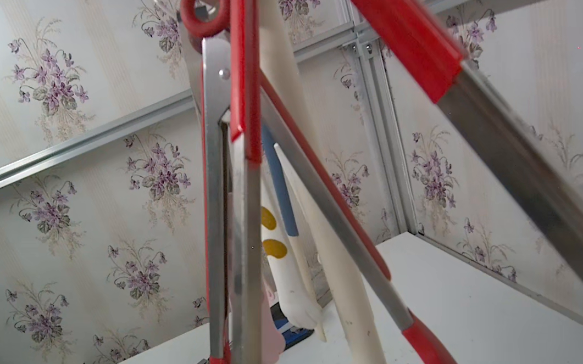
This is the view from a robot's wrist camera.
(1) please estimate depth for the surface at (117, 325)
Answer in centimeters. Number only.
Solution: 69.9
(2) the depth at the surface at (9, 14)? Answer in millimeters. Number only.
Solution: 566
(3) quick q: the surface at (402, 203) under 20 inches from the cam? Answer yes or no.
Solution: No.
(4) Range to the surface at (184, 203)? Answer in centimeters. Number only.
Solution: 70.6
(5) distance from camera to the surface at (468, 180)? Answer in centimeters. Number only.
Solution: 63.3
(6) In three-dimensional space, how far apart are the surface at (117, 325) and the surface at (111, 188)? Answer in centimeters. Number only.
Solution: 27.0
